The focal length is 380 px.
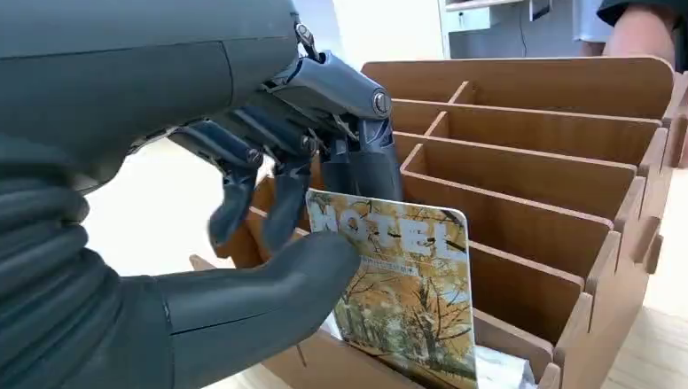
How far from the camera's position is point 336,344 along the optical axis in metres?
0.148

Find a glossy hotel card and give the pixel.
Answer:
(407, 302)

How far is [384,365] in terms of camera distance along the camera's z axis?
5.37 inches

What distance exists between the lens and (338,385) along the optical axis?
16.6 cm

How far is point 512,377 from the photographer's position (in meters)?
0.119

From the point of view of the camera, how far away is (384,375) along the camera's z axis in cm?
13.3

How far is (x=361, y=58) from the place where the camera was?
0.437m

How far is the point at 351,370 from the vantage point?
0.150 metres

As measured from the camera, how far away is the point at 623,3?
1.743 ft
